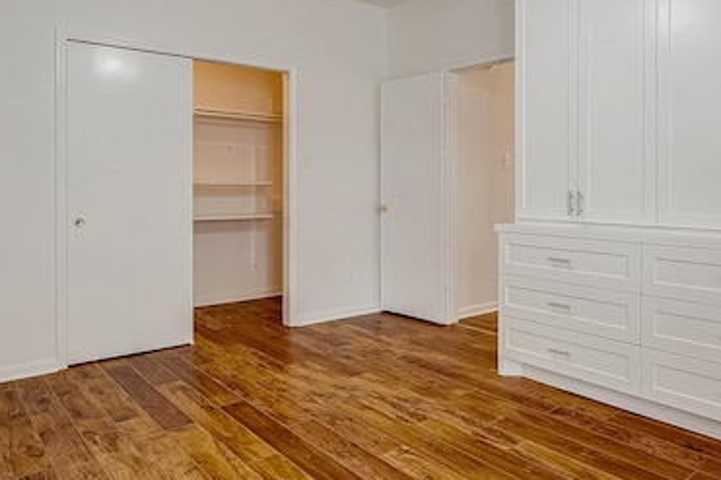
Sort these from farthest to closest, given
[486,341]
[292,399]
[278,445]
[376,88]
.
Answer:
[376,88], [486,341], [292,399], [278,445]

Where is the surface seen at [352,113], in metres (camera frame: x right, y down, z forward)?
(-0.05, -1.14, 4.97)

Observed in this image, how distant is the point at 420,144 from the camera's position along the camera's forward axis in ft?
15.2

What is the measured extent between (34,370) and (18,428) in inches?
34.3

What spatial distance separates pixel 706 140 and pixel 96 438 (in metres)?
3.11

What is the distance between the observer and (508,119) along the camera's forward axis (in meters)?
4.85

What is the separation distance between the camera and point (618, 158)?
8.81 feet

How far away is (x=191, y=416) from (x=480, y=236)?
2.68 meters

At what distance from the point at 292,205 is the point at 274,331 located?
1.01m

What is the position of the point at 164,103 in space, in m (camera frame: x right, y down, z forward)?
(-1.36, -0.98, 4.13)

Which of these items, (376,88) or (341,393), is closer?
(341,393)

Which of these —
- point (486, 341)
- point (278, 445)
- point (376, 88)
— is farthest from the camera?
point (376, 88)

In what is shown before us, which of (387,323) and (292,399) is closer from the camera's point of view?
(292,399)

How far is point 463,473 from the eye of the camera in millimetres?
2275

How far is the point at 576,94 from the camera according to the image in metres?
2.85

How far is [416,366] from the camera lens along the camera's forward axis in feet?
11.8

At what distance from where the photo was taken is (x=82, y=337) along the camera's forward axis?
3979 mm

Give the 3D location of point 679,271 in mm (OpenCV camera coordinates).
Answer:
(1476, 148, 2414)

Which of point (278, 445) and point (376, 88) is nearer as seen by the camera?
point (278, 445)

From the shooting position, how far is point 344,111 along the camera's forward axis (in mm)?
4928

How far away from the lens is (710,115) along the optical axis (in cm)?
230

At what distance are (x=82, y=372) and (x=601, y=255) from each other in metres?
3.20

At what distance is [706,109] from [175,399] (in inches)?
121
